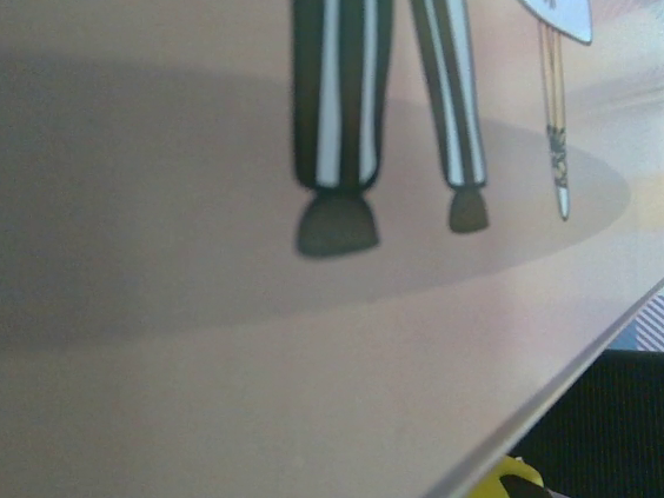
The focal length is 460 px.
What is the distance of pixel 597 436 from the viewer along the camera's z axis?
17.14 inches

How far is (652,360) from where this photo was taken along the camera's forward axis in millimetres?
430

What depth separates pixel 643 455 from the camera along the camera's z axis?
41.3 centimetres

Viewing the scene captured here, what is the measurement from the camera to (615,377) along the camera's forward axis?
440mm

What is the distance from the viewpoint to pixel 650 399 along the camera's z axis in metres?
0.421

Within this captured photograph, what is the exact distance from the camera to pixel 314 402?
6.7 centimetres

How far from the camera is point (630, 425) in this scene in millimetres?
424

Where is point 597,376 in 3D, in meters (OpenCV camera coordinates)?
(0.263, 0.126, 0.449)

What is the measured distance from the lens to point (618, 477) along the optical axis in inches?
16.48

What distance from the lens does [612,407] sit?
43.5 centimetres
